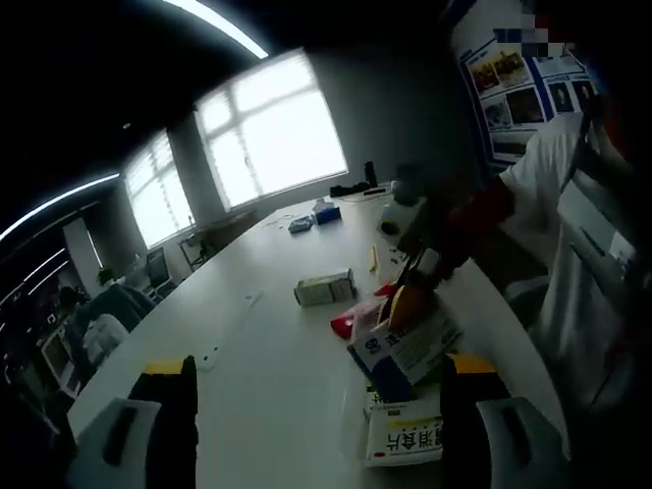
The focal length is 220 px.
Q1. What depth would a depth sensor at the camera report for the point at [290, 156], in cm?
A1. 241 cm

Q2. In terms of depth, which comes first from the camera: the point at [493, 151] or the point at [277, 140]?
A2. the point at [493, 151]

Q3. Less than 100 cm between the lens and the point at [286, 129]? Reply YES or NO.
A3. NO

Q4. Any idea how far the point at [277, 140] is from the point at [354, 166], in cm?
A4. 100 cm

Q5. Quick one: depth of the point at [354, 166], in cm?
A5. 229 cm

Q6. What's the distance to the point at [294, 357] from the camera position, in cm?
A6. 35 cm

